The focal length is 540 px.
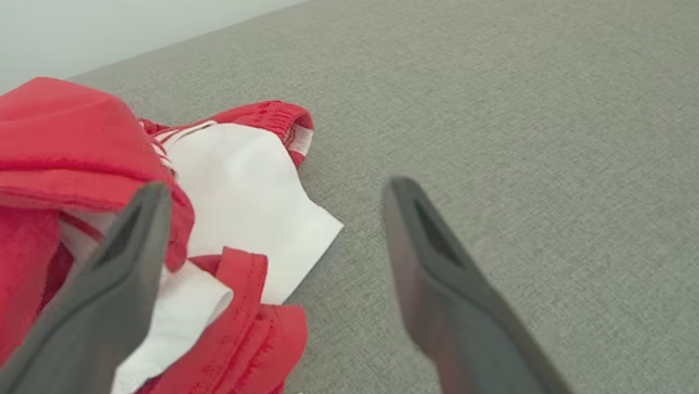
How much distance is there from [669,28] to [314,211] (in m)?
0.362

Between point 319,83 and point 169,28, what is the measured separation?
0.838ft

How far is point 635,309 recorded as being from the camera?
0.871 feet

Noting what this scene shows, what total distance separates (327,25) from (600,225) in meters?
0.265

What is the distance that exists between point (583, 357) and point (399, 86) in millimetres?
212

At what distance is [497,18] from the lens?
470 mm

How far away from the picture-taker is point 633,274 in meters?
0.279

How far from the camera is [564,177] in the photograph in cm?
32.6

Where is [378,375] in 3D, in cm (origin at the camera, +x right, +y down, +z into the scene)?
(1.2, 7.3, 22.9)

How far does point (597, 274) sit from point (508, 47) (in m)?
0.216

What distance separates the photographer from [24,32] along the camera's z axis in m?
0.461

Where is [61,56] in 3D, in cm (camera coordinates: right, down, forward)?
(-28.9, -14.2, 49.9)

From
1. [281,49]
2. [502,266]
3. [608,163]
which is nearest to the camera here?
[502,266]

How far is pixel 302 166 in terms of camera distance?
12.60 inches

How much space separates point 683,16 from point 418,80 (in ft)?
0.814

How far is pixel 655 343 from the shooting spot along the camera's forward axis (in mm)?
253

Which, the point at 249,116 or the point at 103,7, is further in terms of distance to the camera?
the point at 103,7

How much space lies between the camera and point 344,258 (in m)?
0.271

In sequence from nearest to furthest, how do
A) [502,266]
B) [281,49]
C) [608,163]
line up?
[502,266] < [608,163] < [281,49]

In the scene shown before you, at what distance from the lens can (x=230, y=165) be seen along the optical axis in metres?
0.250

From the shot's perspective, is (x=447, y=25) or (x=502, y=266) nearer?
(x=502, y=266)

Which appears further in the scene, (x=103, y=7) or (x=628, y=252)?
(x=103, y=7)

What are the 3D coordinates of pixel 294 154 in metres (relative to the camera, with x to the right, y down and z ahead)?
(-0.031, -0.024, 0.310)
